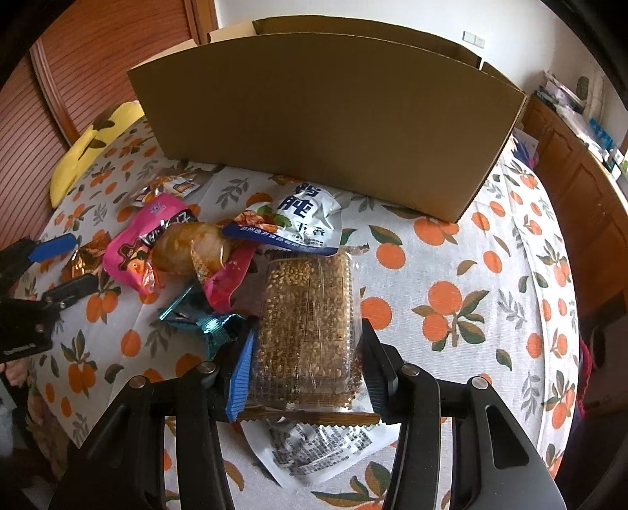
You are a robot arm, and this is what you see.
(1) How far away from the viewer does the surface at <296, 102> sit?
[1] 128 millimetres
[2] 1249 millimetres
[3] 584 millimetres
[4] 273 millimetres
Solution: 1
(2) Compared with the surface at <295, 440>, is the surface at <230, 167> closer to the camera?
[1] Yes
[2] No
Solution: 2
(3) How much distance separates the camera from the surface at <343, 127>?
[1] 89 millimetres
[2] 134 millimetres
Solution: 2
